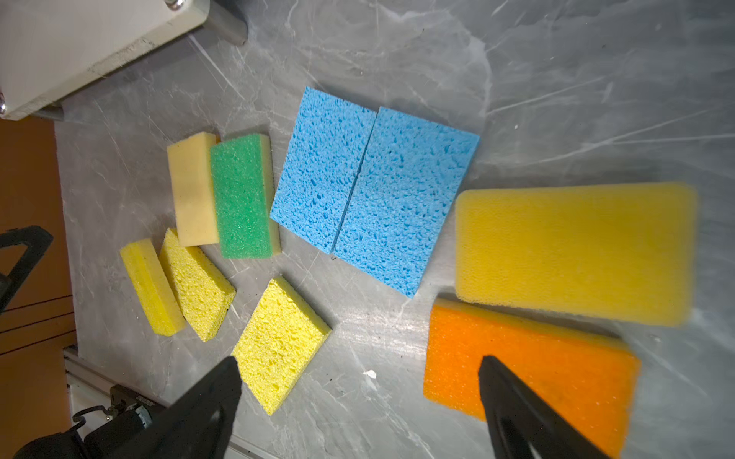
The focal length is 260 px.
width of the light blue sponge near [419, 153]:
7.4 cm
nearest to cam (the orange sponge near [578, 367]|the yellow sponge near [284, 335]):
the orange sponge
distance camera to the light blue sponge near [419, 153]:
18.9 cm
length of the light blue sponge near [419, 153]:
11.9 cm
